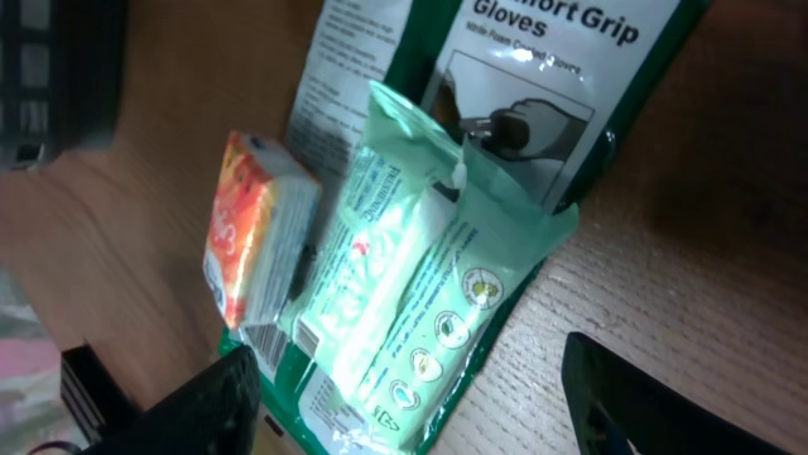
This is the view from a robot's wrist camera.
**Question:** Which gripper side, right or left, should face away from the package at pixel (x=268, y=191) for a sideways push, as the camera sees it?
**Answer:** Right.

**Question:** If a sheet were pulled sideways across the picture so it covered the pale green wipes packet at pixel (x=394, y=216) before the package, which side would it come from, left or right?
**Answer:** Right.

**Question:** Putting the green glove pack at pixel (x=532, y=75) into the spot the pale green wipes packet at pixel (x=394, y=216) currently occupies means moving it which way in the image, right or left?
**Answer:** Left.

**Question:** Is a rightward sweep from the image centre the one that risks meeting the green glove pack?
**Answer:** Yes.

